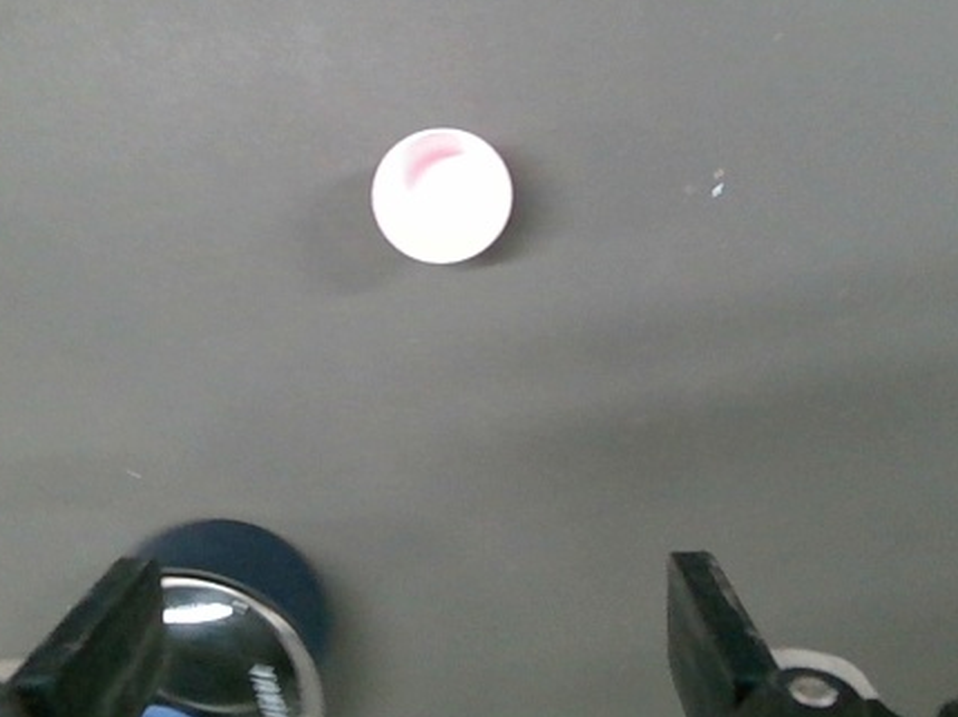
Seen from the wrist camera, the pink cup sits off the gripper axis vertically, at 8.3 cm up.
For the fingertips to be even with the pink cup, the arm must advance 37.3 cm.
